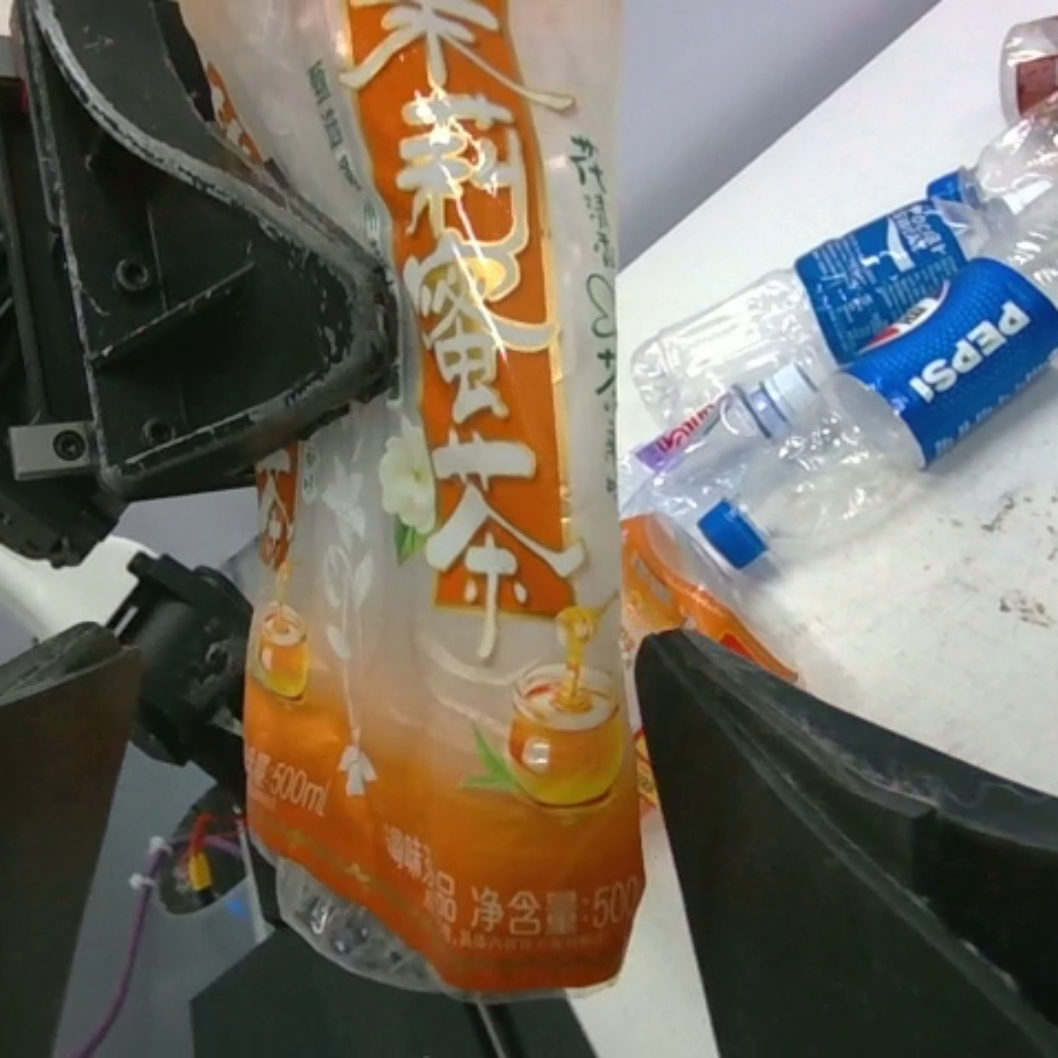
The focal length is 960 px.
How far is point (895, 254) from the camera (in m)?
0.46
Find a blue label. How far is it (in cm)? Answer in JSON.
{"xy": [970, 347], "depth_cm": 40.1}
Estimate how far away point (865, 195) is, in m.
0.62
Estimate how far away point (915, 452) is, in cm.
41.4
